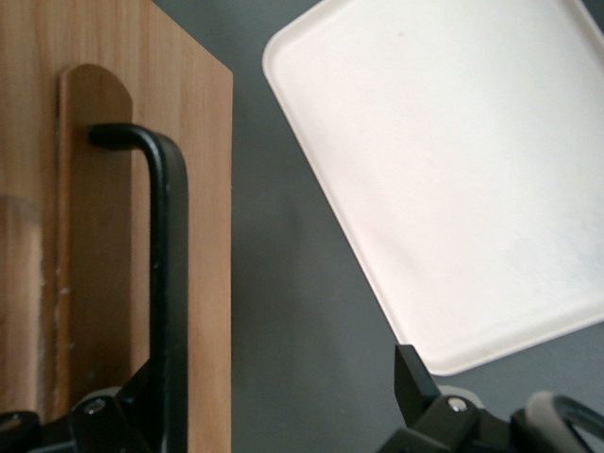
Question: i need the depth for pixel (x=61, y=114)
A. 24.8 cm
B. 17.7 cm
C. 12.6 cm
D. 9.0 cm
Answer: C

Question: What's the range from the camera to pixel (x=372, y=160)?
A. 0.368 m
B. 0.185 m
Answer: A

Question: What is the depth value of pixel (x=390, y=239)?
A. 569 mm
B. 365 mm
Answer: B

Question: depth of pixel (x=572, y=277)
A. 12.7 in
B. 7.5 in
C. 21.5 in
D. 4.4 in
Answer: A

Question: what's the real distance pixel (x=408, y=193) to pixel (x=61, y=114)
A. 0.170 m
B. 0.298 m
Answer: B

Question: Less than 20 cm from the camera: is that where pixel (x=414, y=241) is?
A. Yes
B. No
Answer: B

